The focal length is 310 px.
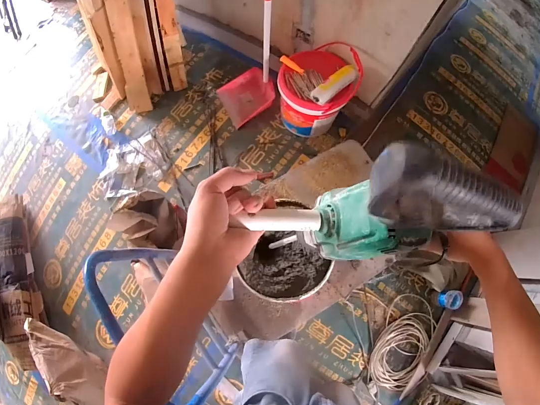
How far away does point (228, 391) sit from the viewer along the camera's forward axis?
4.111ft

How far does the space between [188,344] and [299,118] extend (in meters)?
1.183

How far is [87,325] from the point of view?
1379 mm

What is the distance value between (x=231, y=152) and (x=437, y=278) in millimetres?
1158

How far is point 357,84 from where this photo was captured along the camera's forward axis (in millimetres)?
1131

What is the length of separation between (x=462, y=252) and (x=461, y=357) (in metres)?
1.553

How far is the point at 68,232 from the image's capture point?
1434 millimetres

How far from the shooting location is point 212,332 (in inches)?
38.30

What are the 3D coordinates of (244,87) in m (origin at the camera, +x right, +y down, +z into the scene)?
(-0.145, -0.613, 1.547)

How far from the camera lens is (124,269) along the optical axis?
145.8 centimetres

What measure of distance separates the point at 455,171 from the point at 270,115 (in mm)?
1426

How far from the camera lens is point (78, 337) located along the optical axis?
1249 millimetres

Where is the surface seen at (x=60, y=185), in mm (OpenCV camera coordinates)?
(-1211, -144, 1466)

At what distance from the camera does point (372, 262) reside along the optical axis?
123.9 cm

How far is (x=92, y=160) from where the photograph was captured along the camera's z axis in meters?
1.485

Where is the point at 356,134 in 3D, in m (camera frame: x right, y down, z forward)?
(0.423, -0.345, 1.469)

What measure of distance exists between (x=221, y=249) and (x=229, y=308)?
0.960 m
